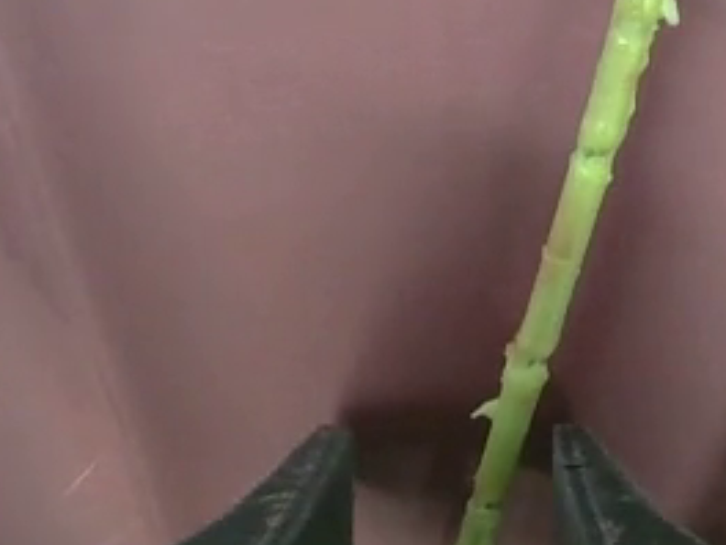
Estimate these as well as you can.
[request] Depth of the spot at pixel (356, 89) from the viewer (cm)? Round it. Just the number.
[reply] 14
[request] Depth of the spot at pixel (405, 276) from the viewer (cm)? Round it. Just the number.
[reply] 15
[request] Depth of the spot at pixel (94, 194) from the viewer (cm)? Round it. Just the number.
[reply] 15
[request] Depth of the spot at pixel (224, 229) from the viewer (cm)? Round it. Just the number.
[reply] 15
[request] Depth of the spot at pixel (37, 483) from the viewer (cm)? Round it. Just the number.
[reply] 18
[request] Depth of the spot at pixel (444, 127) from the viewer (cm)? Round it. Just the number.
[reply] 14
